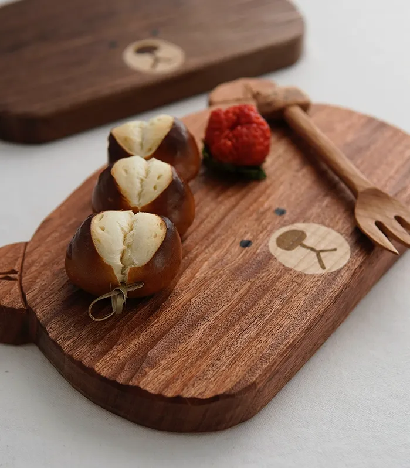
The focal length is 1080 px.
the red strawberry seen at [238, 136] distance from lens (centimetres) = 55.9
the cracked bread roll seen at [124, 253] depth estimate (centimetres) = 48.0
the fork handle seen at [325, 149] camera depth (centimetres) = 58.2
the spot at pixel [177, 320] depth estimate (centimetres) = 48.8
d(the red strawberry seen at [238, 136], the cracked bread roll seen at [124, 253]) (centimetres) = 11.2
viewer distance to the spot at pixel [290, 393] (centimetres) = 48.5
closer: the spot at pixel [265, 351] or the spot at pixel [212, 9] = spot at pixel [265, 351]
